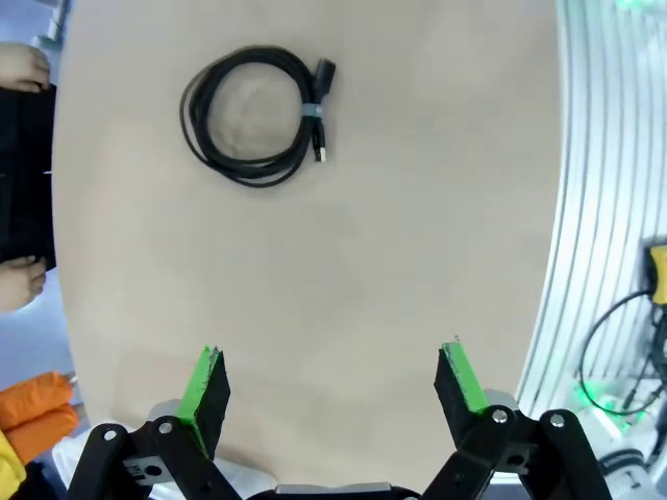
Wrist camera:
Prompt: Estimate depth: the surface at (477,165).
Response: 31.9 cm.

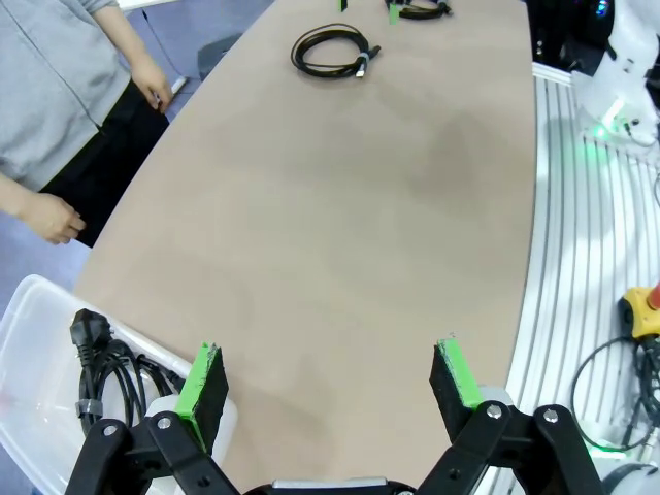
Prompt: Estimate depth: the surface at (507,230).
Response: 43.4 cm.

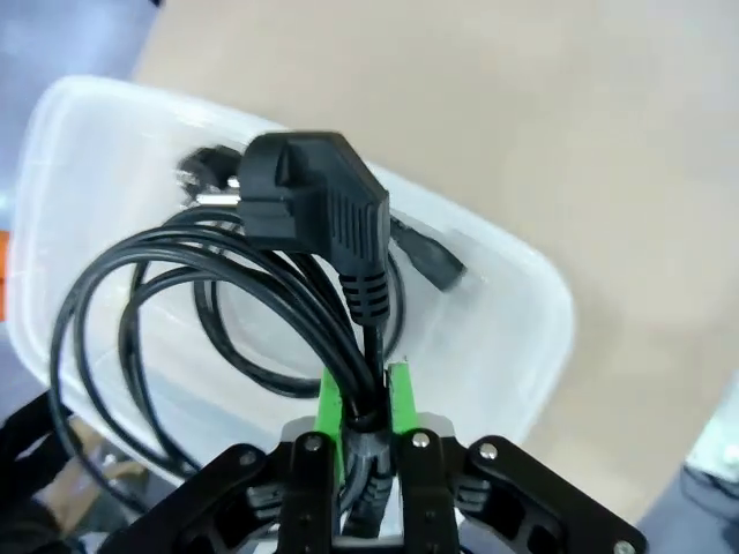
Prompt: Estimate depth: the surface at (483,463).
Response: 9.6 cm.

